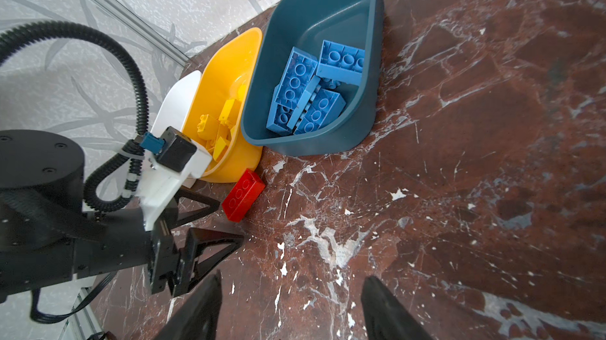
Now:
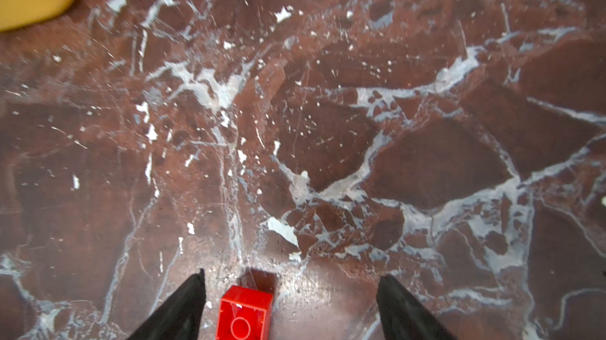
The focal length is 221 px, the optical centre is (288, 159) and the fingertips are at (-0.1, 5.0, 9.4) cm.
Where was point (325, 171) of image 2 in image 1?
out of view
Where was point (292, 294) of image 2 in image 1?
out of view
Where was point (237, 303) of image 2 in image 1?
out of view
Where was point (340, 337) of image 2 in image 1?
out of view
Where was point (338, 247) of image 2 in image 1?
out of view
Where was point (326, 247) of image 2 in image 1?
out of view
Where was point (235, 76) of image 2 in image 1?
[351, 240]
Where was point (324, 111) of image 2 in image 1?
[440, 306]
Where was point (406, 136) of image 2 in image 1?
out of view
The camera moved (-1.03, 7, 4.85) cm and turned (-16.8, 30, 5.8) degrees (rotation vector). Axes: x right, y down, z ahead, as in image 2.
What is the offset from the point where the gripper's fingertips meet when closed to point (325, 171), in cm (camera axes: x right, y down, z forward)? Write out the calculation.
In image 1: out of view, so can't triangulate
Estimated depth ≈ 16.1 cm
Right of the camera = (x - centre x) · depth / focal length = (325 - 288) · 16.1 / 221 = 2.7 cm
Down from the camera = (y - centre y) · depth / focal length = (171 - 159) · 16.1 / 221 = 0.9 cm
From the fingertips = (right, down, depth) - fingertips = (2.7, 0.9, 16.1) - (-0.1, 5.0, 9.4) = (2.8, -4.1, 6.7) cm
Between the fingers? no
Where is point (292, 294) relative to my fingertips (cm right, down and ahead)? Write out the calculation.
In image 1: out of view, so can't triangulate
Estimated depth ≈ 15.9 cm
Right of the camera ≈ 0.3 cm
Down from the camera ≈ 9.1 cm
From the fingertips = (right, down, depth) - fingertips = (0.3, 9.1, 15.9) - (-0.1, 5.0, 9.4) = (0.4, 4.1, 6.5) cm
Between the fingers? no
